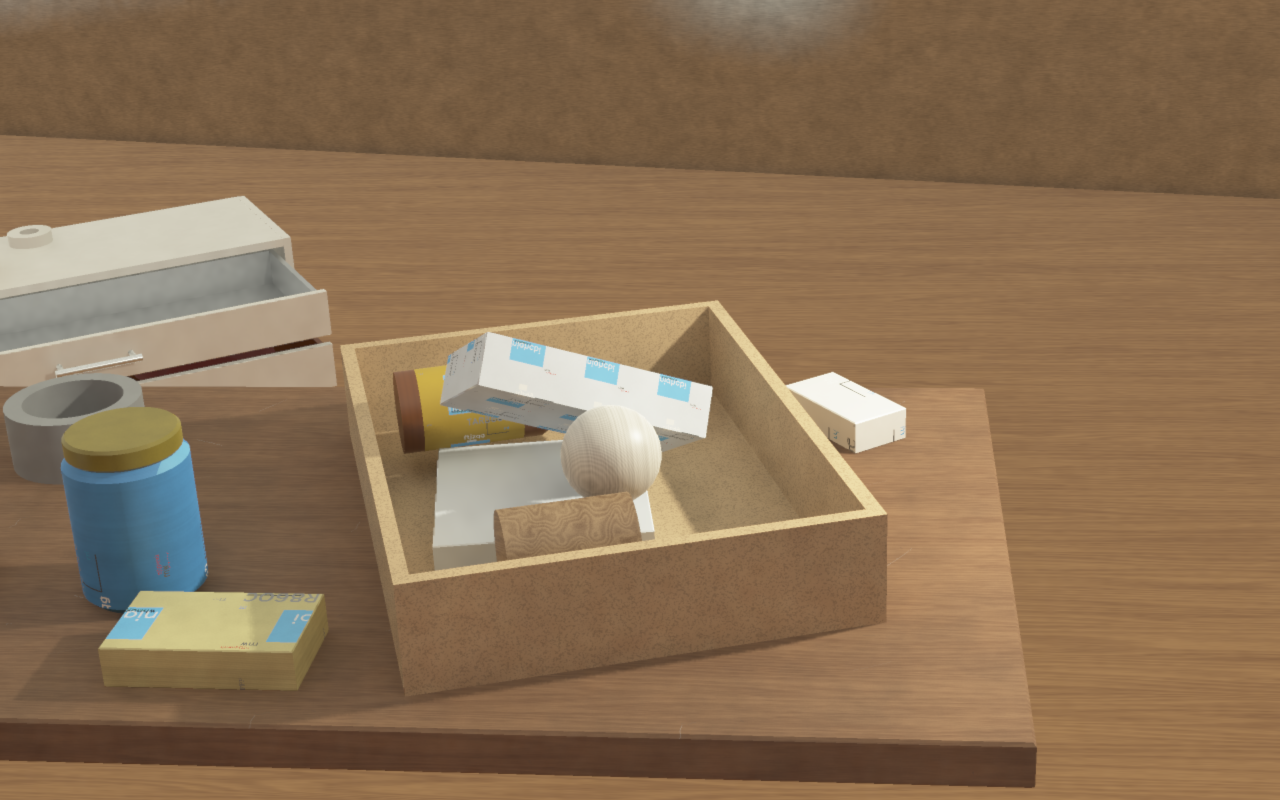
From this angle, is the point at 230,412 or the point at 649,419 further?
the point at 230,412

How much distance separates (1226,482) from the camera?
3146 millimetres

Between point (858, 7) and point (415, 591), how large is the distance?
150.74 inches

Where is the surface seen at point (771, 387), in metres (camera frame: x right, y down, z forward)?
(0.093, -0.009, 1.334)

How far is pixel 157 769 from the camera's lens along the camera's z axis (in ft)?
8.19

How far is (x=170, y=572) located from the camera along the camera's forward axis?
1.22 metres

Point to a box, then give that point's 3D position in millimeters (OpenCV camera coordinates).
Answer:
(215,641), at (-255, 145, 1132)

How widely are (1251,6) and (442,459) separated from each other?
355.0 centimetres

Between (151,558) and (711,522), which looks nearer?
(151,558)

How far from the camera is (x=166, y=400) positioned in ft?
5.11

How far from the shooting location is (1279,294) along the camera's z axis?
3.95 meters

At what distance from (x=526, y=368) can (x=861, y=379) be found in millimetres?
2429

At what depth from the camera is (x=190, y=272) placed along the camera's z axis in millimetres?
3095

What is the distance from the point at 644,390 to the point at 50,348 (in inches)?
66.78

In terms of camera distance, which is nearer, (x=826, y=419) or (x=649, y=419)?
(x=649, y=419)

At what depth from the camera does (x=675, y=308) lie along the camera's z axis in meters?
1.49

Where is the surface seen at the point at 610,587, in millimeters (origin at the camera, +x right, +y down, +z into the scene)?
(-18, 111, 1120)

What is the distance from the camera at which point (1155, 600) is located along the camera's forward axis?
109.99 inches
